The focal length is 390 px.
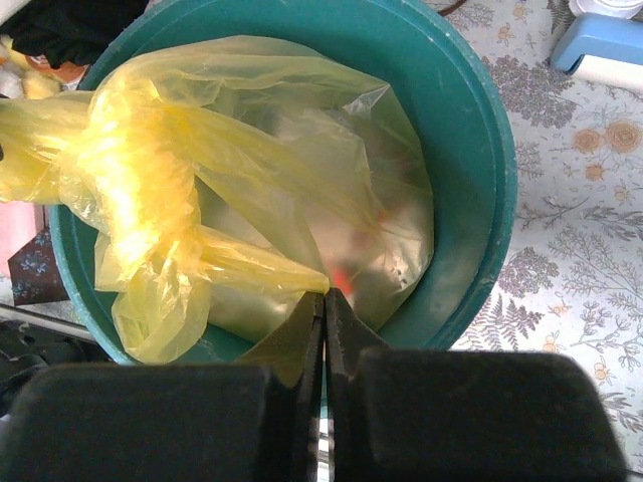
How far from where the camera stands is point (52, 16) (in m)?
0.45

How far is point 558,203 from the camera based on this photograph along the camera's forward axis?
17.48 inches

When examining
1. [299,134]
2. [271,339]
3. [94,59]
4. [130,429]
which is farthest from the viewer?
[94,59]

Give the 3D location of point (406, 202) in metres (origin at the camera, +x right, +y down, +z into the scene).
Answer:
(0.052, -0.028, 0.244)

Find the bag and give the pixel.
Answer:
(242, 151)

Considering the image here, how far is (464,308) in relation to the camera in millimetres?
185

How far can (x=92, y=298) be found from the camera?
19.9 cm

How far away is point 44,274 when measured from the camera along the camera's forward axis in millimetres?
505

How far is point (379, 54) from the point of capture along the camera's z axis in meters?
0.24

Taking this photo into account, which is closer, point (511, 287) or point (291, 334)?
point (291, 334)

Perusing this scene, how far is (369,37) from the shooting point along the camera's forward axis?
0.771 ft

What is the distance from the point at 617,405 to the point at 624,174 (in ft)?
0.84

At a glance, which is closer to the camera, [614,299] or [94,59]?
[614,299]

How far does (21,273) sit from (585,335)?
69.3 centimetres

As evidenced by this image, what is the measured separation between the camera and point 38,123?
0.14 metres

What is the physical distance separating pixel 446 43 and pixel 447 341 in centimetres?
15.2

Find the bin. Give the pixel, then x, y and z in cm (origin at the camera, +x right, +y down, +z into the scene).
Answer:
(487, 162), at (8.6, -4.4, 20.2)

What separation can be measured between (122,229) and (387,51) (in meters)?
0.18

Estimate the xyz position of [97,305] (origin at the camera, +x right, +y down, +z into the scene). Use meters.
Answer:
(-0.115, 0.030, 0.198)
